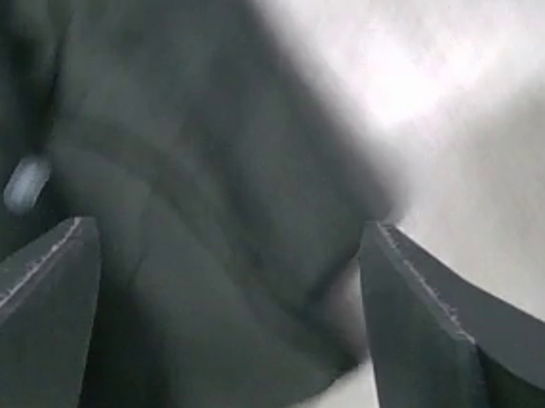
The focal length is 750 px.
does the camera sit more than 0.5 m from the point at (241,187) No.
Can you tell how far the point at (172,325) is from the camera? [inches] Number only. 10.6
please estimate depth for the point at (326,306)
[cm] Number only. 25.1
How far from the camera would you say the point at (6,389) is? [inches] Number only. 3.6
